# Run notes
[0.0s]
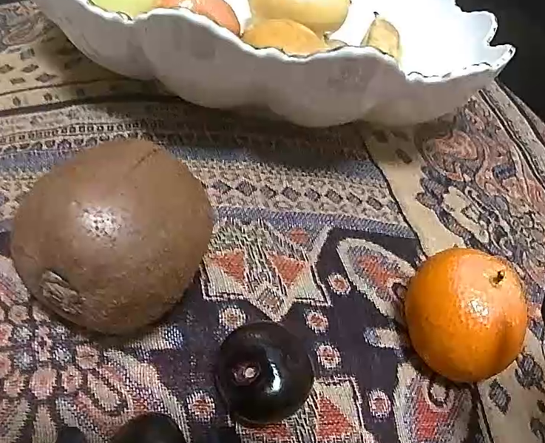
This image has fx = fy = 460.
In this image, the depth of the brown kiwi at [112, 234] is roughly 110 millimeters.
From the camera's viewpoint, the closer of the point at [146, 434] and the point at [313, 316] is the point at [146, 434].
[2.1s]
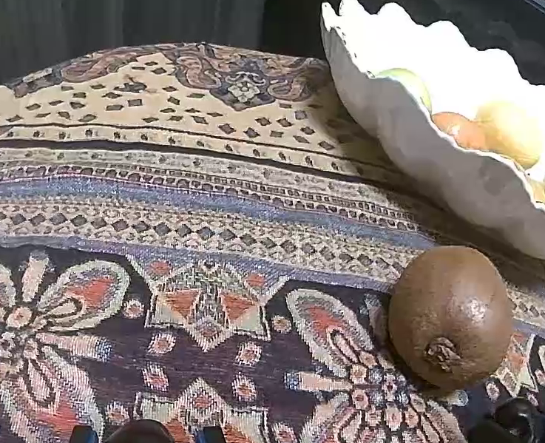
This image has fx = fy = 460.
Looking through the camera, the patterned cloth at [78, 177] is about 211 millimeters away.
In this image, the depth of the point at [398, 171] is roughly 296 millimeters.
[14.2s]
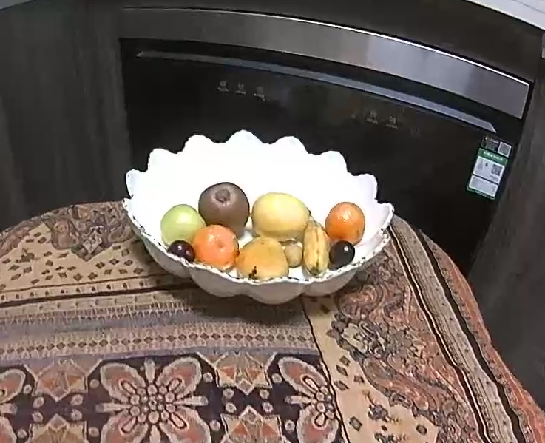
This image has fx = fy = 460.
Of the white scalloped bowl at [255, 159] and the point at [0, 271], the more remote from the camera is the white scalloped bowl at [255, 159].
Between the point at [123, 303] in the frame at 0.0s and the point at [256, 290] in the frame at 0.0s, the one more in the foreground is the point at [123, 303] in the frame at 0.0s.
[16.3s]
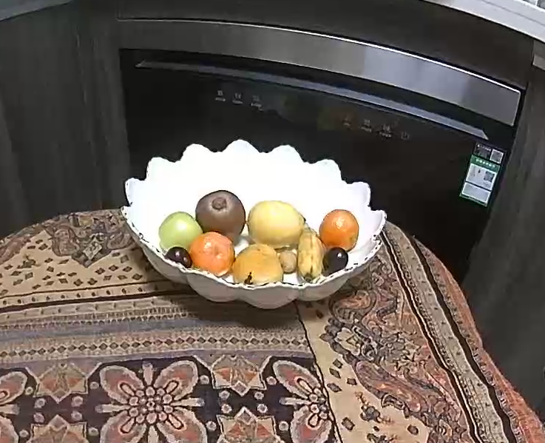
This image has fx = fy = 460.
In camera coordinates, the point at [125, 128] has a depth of 750 millimeters.
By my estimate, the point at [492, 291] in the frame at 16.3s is 682 millimeters from the camera.
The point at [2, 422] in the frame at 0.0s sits 104 millimeters from the camera.
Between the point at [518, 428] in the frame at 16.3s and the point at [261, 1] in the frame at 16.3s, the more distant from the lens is the point at [261, 1] in the frame at 16.3s.
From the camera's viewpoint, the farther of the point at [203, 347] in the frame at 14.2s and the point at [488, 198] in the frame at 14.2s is the point at [488, 198] in the frame at 14.2s.
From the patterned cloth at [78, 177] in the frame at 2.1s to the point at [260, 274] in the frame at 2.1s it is 101 millimeters.
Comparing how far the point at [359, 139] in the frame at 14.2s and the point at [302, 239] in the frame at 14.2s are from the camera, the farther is the point at [359, 139] in the frame at 14.2s.
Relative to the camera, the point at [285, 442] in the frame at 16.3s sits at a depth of 329 millimeters.
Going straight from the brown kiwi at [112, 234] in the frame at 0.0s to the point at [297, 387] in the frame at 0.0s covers 65 millimeters.
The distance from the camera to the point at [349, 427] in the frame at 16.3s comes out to 348 millimeters.
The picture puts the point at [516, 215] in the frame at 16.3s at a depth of 609 millimeters.
